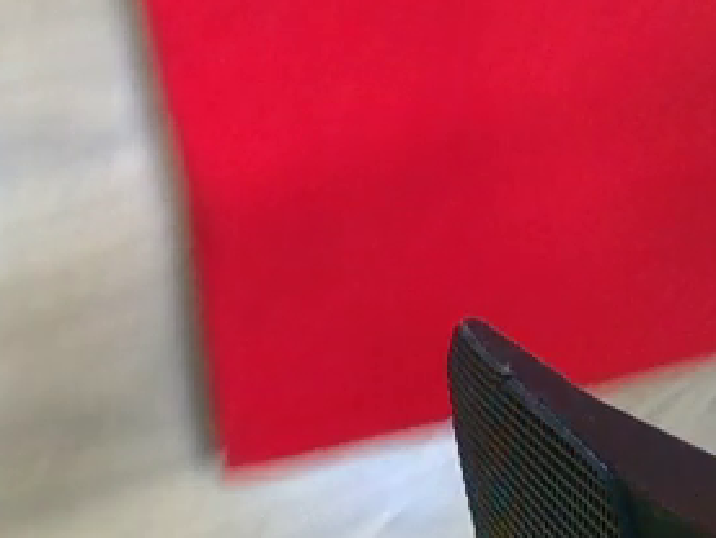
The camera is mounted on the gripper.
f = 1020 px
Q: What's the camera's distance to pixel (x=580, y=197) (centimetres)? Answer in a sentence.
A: The distance from the camera to pixel (x=580, y=197) is 30.7 centimetres.
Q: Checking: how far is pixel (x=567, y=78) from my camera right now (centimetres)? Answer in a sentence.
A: From the lens, pixel (x=567, y=78) is about 30.3 centimetres away.
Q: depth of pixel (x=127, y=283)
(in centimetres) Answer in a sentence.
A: The z-distance from the camera to pixel (x=127, y=283) is 27.2 centimetres.
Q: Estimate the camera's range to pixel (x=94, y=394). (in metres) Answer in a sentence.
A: The z-distance from the camera to pixel (x=94, y=394) is 0.270 metres.
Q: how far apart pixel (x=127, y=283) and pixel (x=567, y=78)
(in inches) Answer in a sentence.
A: In the real scene, pixel (x=127, y=283) and pixel (x=567, y=78) are separated by 5.6 inches, point to point.
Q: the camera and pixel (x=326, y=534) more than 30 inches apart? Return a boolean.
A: false
